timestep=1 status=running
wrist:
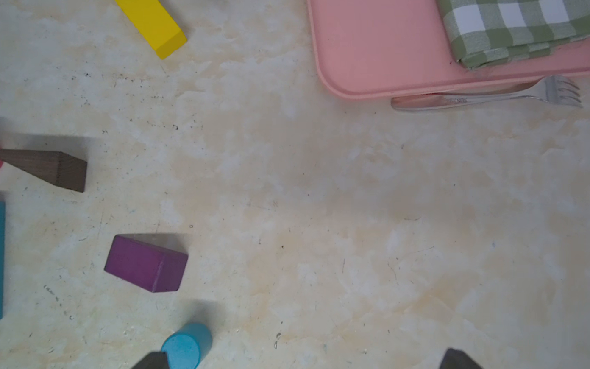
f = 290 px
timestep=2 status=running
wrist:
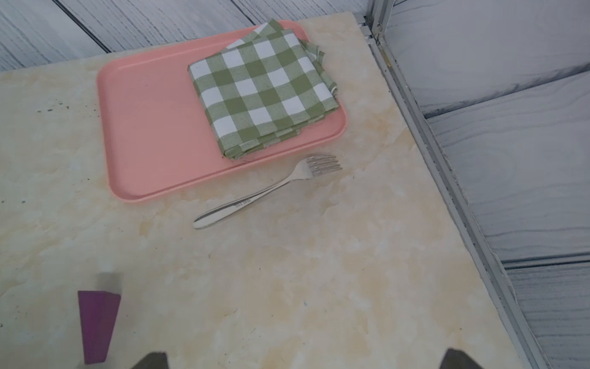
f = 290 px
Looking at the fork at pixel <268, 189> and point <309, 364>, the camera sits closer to point <309, 364>.
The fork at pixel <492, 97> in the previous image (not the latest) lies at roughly 26.5 cm from the camera.
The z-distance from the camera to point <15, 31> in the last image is 41.5 cm.
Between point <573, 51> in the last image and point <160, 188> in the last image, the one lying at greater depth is point <160, 188> in the last image.
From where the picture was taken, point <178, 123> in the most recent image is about 38.8 cm away.
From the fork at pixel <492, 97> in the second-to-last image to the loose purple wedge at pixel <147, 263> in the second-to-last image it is 33.4 cm.
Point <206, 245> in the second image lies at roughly 32.6 cm from the camera.
